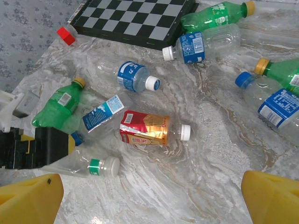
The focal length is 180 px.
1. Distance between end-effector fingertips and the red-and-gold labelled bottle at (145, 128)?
24 cm
